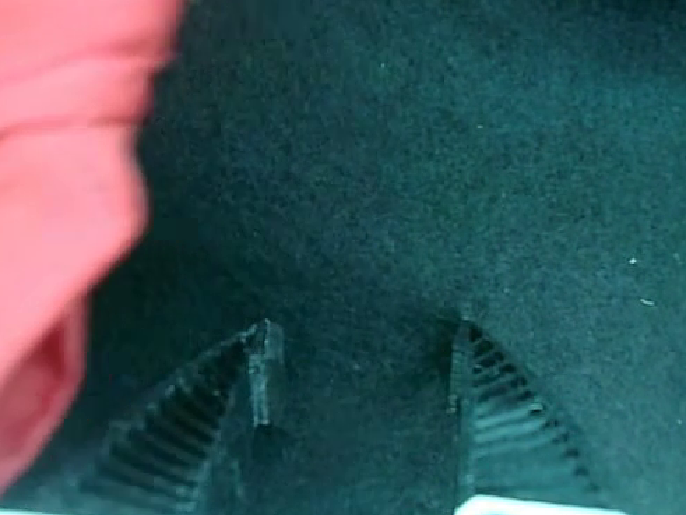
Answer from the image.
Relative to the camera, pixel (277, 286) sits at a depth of 0.127m.
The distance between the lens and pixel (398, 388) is 0.128m.
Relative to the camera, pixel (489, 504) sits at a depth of 0.081m.
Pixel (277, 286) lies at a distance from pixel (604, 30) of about 0.086m.
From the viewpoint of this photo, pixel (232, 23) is 0.127m away.
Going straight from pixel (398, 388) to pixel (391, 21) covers 0.075m.
